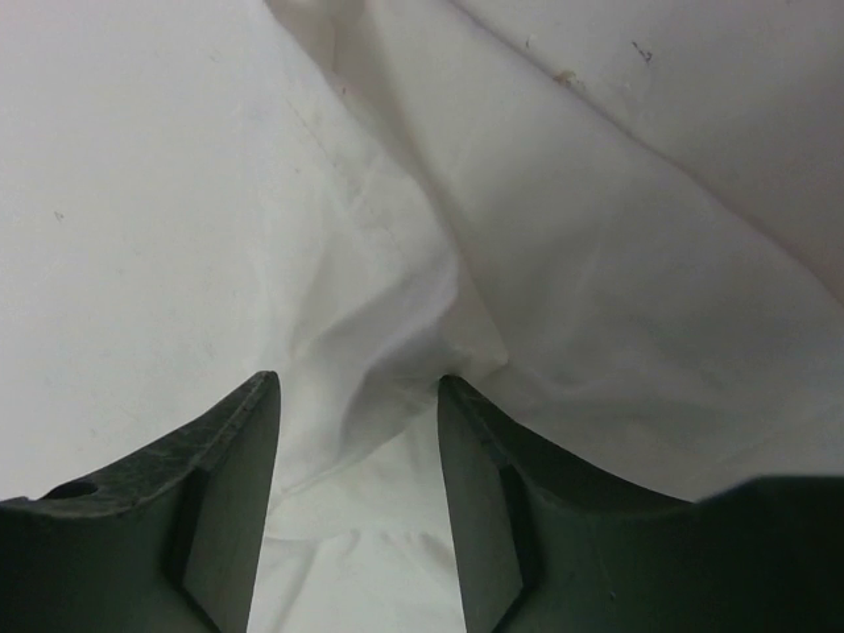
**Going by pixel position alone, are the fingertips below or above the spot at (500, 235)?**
below

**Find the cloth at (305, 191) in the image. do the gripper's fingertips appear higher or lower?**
lower

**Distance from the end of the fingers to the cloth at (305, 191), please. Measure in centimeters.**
5.5 cm

